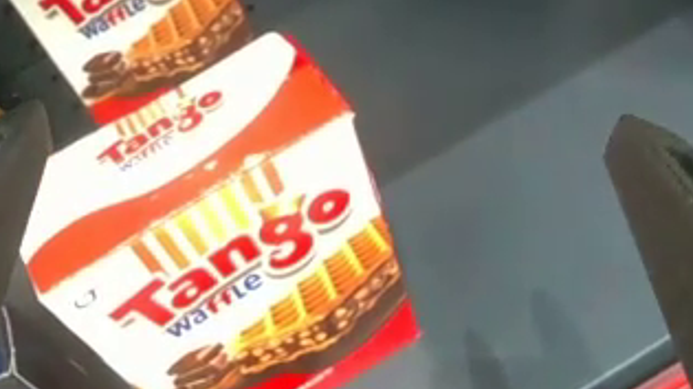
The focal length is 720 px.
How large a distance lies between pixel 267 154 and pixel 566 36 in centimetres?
25.2

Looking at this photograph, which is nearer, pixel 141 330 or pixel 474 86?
pixel 141 330

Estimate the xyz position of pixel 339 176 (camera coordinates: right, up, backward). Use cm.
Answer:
(-0.2, 0.5, -21.7)

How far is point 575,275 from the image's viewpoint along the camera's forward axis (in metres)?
0.310

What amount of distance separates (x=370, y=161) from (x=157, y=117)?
0.171 metres

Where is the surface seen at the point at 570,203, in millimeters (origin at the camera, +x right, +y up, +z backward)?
(98, -4, -332)

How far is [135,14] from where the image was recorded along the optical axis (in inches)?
13.67

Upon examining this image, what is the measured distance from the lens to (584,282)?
1.011 feet

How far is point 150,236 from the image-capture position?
188 millimetres

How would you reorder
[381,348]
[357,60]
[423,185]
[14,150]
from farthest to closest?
[357,60], [423,185], [381,348], [14,150]

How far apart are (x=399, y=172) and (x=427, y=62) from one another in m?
0.078

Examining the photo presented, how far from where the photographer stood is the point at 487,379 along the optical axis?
29.1cm

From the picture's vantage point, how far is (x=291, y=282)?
23.8 cm

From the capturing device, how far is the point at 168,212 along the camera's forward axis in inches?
7.41

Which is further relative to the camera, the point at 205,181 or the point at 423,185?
the point at 423,185

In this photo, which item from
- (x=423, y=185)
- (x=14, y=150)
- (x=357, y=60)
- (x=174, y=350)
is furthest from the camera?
(x=357, y=60)

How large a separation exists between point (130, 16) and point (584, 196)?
0.229 meters

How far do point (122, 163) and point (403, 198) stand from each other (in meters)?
0.176

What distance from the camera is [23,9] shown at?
0.316 meters

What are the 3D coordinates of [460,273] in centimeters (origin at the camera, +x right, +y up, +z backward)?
(4.9, -3.4, -32.1)

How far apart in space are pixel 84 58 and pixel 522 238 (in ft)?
0.739

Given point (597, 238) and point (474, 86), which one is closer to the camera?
point (597, 238)

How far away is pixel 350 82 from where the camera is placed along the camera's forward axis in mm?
406
